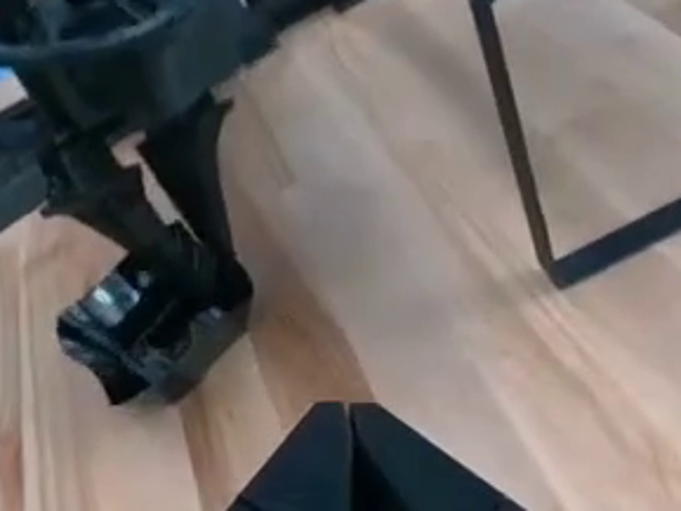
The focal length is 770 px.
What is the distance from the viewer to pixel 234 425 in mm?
345

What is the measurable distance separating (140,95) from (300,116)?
200 mm

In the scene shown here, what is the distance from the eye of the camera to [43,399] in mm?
399

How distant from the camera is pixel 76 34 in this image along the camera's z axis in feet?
0.976

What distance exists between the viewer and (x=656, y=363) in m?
0.299

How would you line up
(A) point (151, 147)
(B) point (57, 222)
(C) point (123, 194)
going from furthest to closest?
(B) point (57, 222), (A) point (151, 147), (C) point (123, 194)

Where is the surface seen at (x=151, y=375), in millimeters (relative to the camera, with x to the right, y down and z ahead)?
(-90, 57, 356)

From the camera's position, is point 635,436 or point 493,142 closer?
point 635,436

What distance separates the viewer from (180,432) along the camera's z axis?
0.353 meters

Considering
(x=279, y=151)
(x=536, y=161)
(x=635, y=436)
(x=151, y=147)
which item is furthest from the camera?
(x=279, y=151)

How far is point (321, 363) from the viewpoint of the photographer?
0.352 metres

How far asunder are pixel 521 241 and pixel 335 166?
0.427ft

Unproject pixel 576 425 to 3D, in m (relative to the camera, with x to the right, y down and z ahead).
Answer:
(0.088, 0.064, 0.293)

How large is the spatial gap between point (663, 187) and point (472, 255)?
0.289 ft

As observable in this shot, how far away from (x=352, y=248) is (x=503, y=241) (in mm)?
77

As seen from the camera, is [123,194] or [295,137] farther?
[295,137]

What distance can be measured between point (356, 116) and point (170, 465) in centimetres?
23.9

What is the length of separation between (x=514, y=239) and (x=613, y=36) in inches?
5.93

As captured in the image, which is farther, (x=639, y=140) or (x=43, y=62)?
(x=639, y=140)

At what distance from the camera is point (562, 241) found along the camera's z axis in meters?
0.354

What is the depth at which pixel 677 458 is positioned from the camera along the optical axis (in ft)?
0.891

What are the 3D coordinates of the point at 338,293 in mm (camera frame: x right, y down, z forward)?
(-2, 19, 379)

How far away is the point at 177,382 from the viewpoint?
0.364 meters
